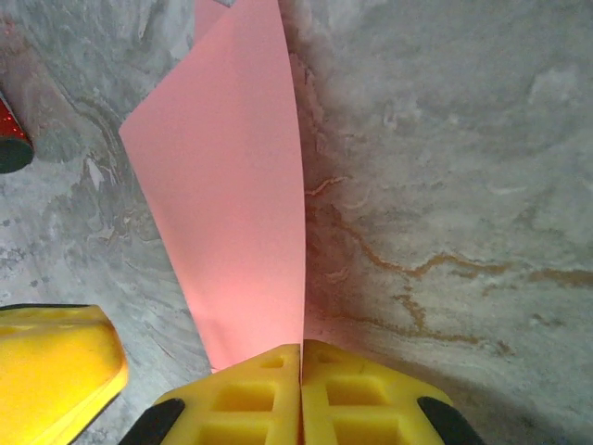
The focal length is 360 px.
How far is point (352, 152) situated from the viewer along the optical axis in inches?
2.94

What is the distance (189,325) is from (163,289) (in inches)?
0.96

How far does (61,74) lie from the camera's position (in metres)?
0.19

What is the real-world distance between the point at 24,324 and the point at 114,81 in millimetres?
95

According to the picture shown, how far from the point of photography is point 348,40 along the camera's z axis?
6.7cm

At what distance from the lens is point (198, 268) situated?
14.1cm

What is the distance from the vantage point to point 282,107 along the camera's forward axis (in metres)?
0.08

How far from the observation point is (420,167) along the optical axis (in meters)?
0.07

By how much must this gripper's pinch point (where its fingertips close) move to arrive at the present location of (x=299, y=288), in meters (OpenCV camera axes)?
(-0.001, -0.017, 0.007)

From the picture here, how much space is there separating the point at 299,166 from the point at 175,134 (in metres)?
0.06

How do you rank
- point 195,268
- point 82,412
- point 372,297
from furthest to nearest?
point 195,268, point 82,412, point 372,297

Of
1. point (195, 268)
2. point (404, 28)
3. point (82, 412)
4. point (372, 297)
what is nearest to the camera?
point (404, 28)

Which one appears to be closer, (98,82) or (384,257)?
(384,257)

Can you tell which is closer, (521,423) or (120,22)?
(521,423)

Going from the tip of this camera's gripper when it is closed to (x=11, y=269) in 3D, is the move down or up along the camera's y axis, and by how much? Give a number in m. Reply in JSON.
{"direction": "down", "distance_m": 0.044}

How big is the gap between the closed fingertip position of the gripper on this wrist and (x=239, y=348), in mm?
52

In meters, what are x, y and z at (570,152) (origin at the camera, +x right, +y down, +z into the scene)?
(0.037, -0.010, 0.049)

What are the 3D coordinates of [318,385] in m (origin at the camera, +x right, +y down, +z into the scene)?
(0.004, 0.031, 0.069)

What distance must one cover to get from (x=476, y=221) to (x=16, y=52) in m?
0.30

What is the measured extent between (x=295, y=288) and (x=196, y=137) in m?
0.06

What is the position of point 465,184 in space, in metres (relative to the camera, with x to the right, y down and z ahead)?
(0.028, -0.007, 0.060)

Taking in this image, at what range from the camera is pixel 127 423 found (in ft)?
1.52

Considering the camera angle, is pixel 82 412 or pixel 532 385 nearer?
pixel 532 385

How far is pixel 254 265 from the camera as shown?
0.11 meters

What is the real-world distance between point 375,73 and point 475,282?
0.137ft

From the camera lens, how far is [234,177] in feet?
0.34

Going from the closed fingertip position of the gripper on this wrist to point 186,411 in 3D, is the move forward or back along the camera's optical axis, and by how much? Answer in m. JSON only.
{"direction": "back", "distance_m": 0.032}
